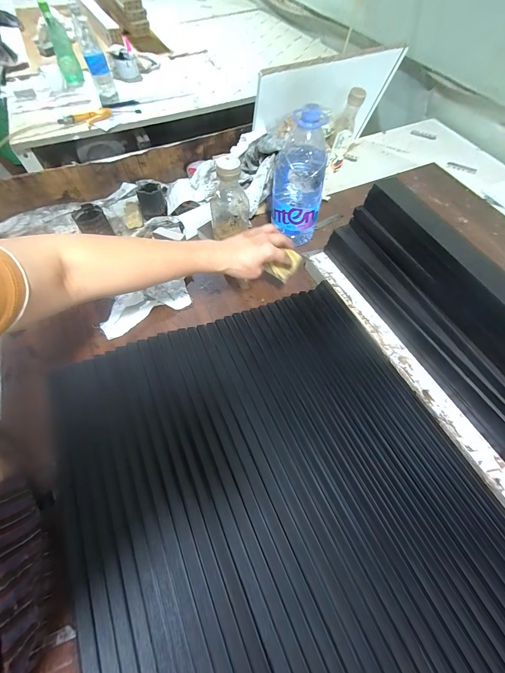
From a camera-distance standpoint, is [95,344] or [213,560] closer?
[213,560]

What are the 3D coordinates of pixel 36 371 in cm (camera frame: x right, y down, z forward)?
(-38.1, 6.2, 46.7)

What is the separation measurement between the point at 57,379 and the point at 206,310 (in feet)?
0.929

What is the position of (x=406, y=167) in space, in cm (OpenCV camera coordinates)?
(44.2, -48.5, 75.9)

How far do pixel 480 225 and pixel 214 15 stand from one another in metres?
1.767

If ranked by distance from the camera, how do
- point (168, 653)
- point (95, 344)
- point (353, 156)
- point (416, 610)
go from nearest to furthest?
1. point (168, 653)
2. point (416, 610)
3. point (95, 344)
4. point (353, 156)

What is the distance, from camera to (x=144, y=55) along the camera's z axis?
1047mm

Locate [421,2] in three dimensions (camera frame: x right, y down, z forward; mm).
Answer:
(525, -1039, 822)

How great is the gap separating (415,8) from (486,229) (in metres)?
0.809

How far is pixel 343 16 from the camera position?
3.663ft

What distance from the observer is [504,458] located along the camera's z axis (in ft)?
1.231

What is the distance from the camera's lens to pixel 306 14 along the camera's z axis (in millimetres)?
1199

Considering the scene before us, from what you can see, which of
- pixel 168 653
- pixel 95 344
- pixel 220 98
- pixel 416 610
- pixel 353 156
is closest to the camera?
pixel 168 653

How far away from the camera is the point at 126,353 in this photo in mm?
451

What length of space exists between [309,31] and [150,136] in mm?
931

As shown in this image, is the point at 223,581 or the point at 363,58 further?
the point at 363,58

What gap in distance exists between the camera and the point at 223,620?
29.8 centimetres

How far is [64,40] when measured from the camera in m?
1.015

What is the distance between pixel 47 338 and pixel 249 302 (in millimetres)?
393

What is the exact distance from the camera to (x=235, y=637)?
11.40 inches

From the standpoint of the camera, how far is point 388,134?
862 millimetres

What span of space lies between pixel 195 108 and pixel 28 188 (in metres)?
0.671

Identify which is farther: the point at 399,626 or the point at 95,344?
the point at 95,344
